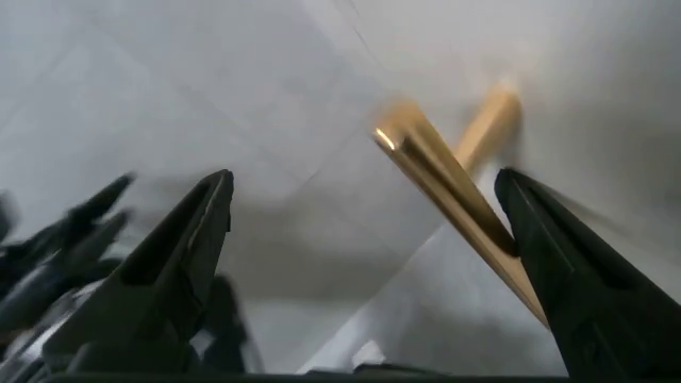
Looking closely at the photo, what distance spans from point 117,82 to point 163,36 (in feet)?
0.31

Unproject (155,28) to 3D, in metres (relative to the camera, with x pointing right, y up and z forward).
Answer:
(-0.231, 0.204, 0.432)

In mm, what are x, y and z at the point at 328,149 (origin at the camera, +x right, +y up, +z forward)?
(-20, 74, 619)

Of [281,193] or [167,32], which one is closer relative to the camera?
[167,32]

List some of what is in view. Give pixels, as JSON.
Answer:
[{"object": "gold handle", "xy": [458, 202]}]

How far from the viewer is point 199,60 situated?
469 millimetres

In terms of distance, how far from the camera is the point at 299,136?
0.59 m

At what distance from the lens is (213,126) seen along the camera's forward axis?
1.745 feet

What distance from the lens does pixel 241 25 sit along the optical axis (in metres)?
0.46

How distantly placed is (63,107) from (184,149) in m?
0.16

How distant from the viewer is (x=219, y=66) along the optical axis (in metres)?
0.48

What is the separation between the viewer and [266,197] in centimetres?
63.5

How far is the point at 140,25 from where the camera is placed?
16.81 inches

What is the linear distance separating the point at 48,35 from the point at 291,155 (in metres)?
0.35

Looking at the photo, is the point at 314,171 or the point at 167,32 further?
the point at 314,171

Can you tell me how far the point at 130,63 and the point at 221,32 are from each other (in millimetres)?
127

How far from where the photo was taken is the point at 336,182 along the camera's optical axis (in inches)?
26.07
